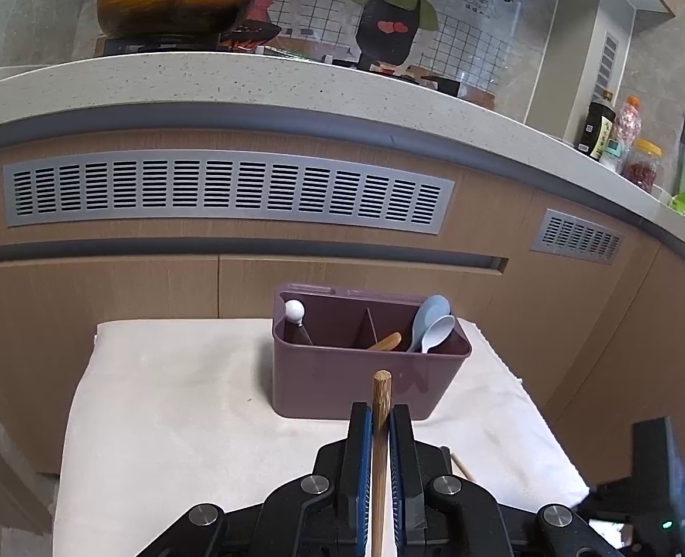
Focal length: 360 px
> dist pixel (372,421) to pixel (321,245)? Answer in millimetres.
Around 362 mm
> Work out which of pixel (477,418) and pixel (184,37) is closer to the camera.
Pixel (477,418)
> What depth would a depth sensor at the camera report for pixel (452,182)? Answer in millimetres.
Around 453 mm
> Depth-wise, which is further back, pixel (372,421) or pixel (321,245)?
Pixel (321,245)
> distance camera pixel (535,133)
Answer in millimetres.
Around 412 mm
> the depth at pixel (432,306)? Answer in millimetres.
Around 368 mm
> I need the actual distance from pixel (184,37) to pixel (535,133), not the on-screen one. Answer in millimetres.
Around 546 mm
